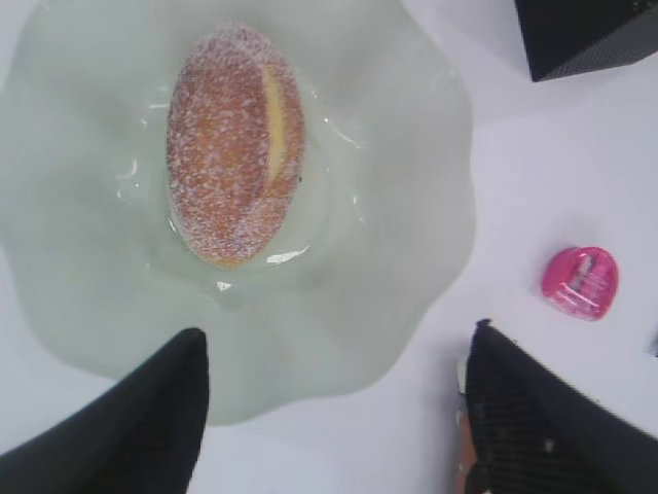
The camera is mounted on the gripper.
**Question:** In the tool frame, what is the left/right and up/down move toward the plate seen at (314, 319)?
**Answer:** Left 11mm, down 68mm.

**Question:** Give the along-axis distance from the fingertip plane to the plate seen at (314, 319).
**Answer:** 133mm.

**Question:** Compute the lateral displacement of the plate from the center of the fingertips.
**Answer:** Left 11mm.

